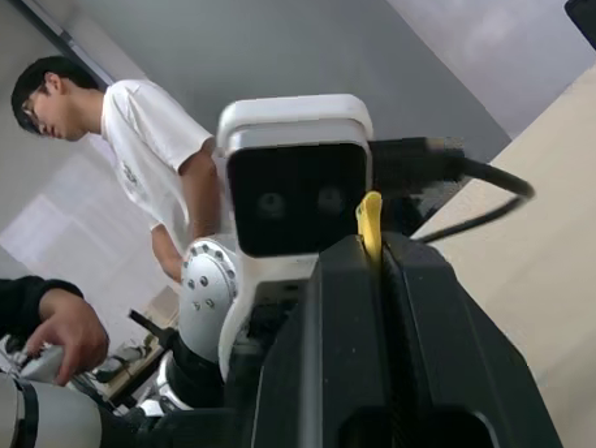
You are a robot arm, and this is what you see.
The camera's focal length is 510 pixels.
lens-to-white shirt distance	1266 mm
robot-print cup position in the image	can't see any robot-print cup
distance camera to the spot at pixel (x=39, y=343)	825 mm
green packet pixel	not in the image
